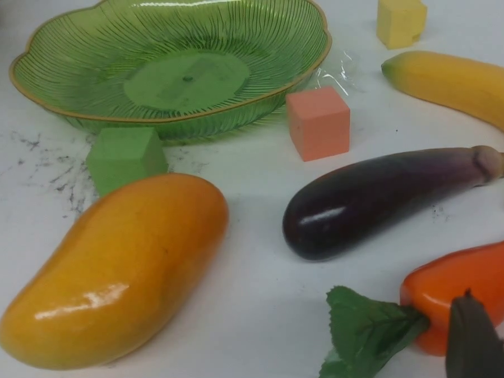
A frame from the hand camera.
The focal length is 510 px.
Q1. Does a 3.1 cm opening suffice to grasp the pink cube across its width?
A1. no

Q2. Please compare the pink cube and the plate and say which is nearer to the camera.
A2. pink cube

